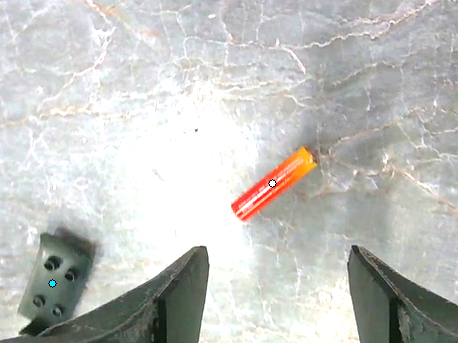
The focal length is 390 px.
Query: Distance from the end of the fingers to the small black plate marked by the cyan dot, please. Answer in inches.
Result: 5
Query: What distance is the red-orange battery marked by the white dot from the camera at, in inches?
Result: 7
